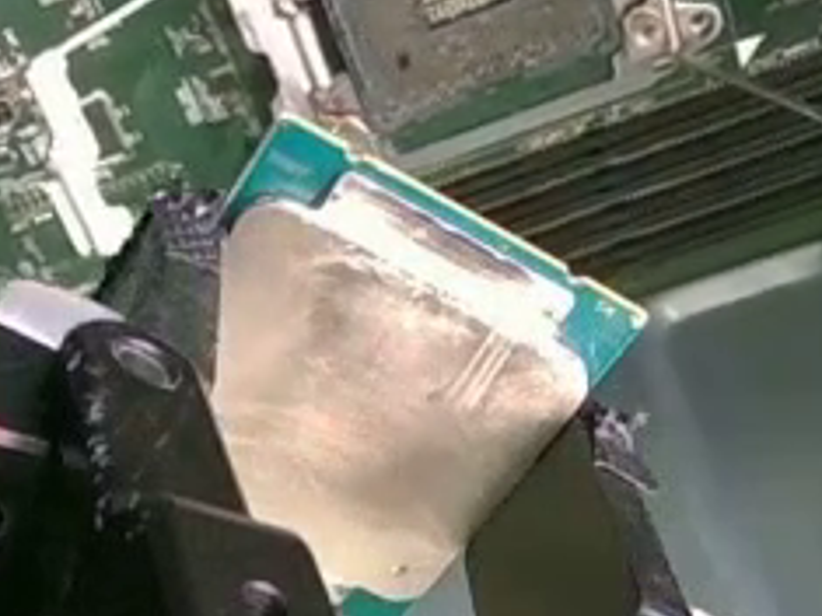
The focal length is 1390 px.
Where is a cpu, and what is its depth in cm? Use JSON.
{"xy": [397, 386], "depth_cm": 14.5}
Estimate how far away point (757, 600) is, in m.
0.26
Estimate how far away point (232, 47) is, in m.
0.31
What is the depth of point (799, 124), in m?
0.32
